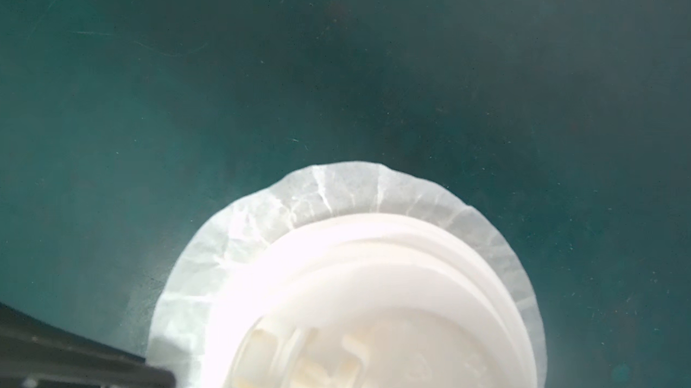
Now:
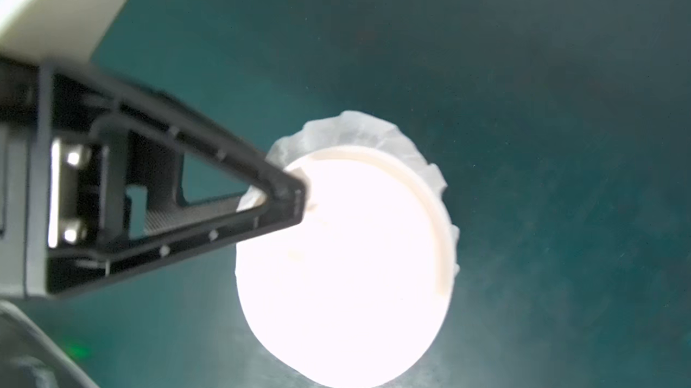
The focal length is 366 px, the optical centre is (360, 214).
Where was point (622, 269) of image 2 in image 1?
[573, 305]
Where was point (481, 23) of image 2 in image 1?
[471, 28]
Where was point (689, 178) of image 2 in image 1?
[640, 224]
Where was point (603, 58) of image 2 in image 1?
[584, 93]
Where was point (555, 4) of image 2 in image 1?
[547, 24]
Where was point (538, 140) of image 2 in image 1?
[514, 168]
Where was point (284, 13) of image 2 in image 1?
out of view
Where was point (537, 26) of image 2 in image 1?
[526, 45]
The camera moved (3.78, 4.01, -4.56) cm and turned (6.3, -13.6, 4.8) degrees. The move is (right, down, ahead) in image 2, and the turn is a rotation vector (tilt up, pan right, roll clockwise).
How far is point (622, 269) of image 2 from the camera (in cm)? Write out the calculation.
In image 1: (573, 305)
Lens distortion: small
Corrected for the turn = (573, 305) rotated by (-6.3, 13.6, -4.8) degrees = (734, 346)
Disparity in x = 734 - 622 = 112 px
Pixels from centre = 734 - 360 = 374 px
Depth = (focal length * move right - pixels from centre * move ahead) / disparity = (366 * 3.78 - 374 * (-4.56)) / 112 = (1383.48 - (-1705.44)) / 112 = 3088.92 / 112 = 27.6 cm
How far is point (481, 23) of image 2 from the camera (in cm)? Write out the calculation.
In image 1: (471, 28)
Lens distortion: small, but non-square pixels can throw off triangulation
Depth by eye ~ 31.8 cm
